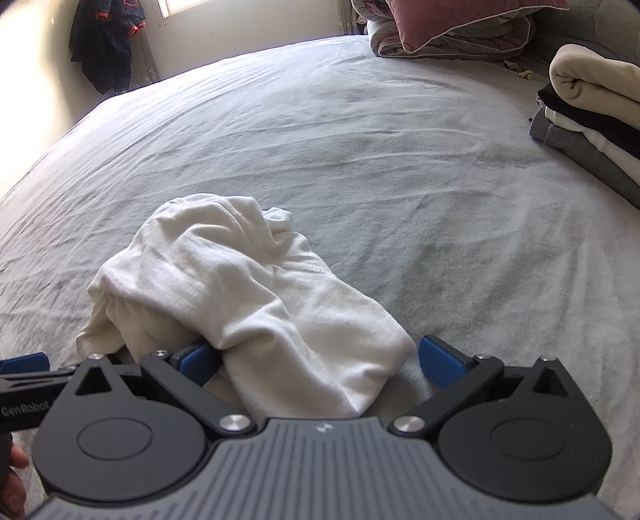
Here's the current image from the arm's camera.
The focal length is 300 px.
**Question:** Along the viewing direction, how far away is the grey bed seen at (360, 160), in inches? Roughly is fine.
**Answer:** 11 inches

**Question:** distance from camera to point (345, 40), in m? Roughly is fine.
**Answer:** 0.95 meters

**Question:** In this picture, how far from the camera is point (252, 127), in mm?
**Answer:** 376 millimeters

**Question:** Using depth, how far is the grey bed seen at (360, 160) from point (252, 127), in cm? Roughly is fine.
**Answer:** 19 centimeters

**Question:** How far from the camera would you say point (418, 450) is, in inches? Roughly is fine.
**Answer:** 2 inches

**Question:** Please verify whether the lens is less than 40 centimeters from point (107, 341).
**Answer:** yes

